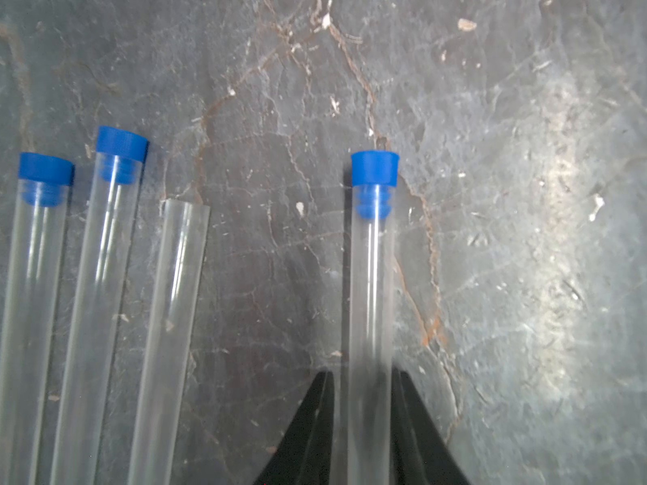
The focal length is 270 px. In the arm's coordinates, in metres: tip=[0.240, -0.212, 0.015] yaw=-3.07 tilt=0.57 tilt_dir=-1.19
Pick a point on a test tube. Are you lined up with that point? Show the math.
Test tube: at (376, 164)
Spot straight below the gripper: (363, 384)
Error right in the image ≈ 0.006 m
Error up in the image ≈ 0.073 m
Image right, in the arm's axes = (cos(yaw), sin(yaw)) = (cos(-3.07), sin(-3.07)) = (-0.997, -0.072)
Image up, in the arm's axes = (-sin(yaw), cos(yaw)) = (0.072, -0.997)
Move = error right × image right + error up × image up = 0.006 × (-0.997, -0.072) + 0.073 × (0.072, -0.997) = (-0.001, -0.073) m
New position = tip + move = (0.240, -0.212) + (-0.001, -0.073) = (0.239, -0.285) m
Length of the move = √((-0.001)² + (-0.073)²) = 0.073 m
Lined up (within 0.02 m)? 0.073 ≥ 0.02, so no
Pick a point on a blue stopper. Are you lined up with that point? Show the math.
Blue stopper: at (45, 172)
Spot straight below the gripper: (363, 384)
Error right in the image ≈ -0.142 m
Error up in the image ≈ 0.078 m
Image right, in the arm's axes = (cos(yaw), sin(yaw)) = (cos(-3.07), sin(-3.07)) = (-0.997, -0.072)
Image up, in the arm's axes = (-sin(yaw), cos(yaw)) = (0.072, -0.997)
Move = error right × image right + error up × image up = -0.142 × (-0.997, -0.072) + 0.078 × (0.072, -0.997) = (0.147, -0.068) m
New position = tip + move = (0.240, -0.212) + (0.147, -0.068) = (0.387, -0.280) m
Length of the move = √(0.147² + (-0.068)²) = 0.162 m
Lined up (within 0.02 m)? 0.162 ≥ 0.02, so no
